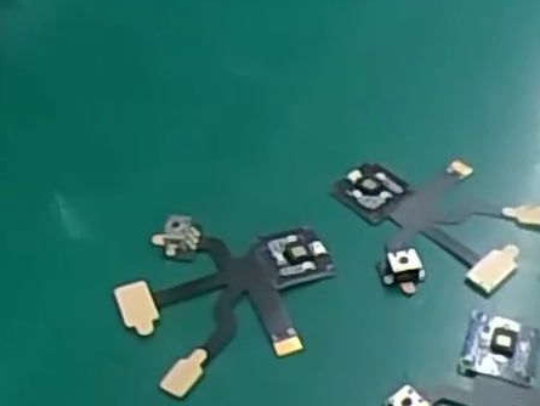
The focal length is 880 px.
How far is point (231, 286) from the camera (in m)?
0.14
